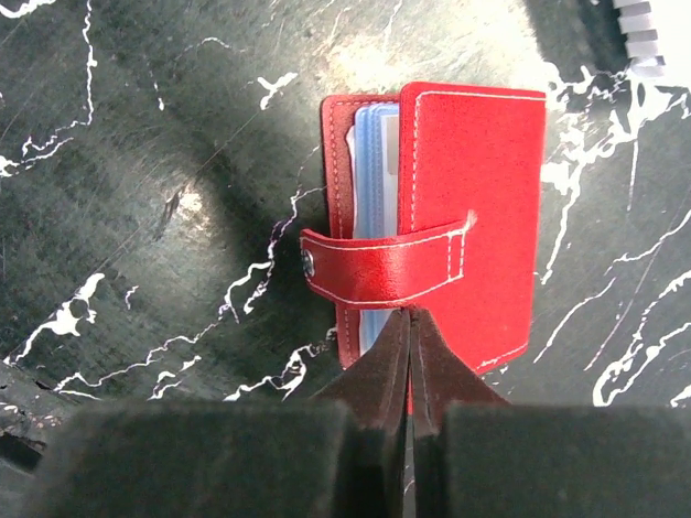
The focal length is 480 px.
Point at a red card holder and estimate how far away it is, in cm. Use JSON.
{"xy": [452, 267], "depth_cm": 15.6}
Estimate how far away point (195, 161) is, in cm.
16.1
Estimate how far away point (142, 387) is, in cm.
17.8
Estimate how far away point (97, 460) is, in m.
0.03
